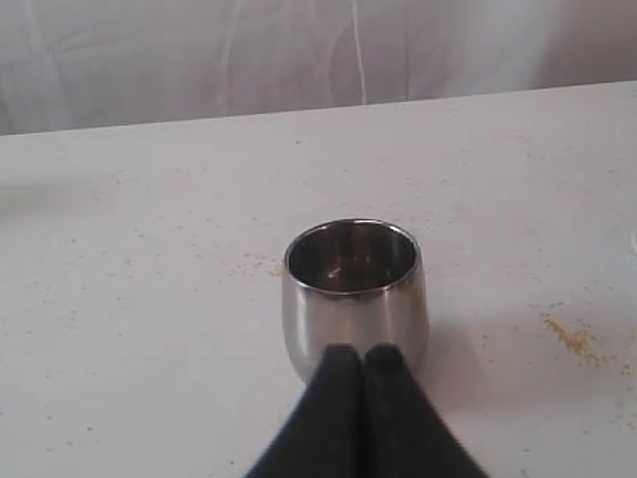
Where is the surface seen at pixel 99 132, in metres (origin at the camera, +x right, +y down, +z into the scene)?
(-0.219, -0.107, 0.741)

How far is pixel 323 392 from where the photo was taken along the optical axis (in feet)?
0.324

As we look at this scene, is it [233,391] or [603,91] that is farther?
[603,91]

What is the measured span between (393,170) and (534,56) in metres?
0.272

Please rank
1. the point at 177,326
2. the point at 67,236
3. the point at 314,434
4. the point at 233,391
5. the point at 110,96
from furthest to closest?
the point at 110,96 > the point at 67,236 > the point at 177,326 > the point at 233,391 > the point at 314,434

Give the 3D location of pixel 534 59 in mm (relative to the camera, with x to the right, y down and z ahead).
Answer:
(229, -190, 758)

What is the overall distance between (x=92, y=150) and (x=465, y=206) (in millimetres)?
365

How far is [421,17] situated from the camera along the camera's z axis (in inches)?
29.10

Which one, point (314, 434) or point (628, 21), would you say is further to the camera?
point (628, 21)

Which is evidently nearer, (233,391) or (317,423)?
(317,423)

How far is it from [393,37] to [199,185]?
28.3cm

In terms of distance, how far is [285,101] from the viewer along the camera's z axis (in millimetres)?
789

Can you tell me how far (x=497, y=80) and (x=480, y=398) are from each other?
0.489 metres

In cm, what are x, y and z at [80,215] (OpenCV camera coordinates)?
(-18.5, -1.9, 58.0)

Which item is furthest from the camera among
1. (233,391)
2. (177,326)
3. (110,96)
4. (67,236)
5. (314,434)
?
(110,96)

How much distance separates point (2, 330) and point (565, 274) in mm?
345

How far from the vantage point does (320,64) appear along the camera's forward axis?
766mm

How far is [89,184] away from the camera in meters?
0.629

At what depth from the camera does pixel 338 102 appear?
31.06 inches

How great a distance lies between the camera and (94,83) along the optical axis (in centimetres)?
77.9

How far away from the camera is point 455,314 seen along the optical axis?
0.428 metres

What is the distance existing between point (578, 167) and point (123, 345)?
366 mm

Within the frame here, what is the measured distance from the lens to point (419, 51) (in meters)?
0.757
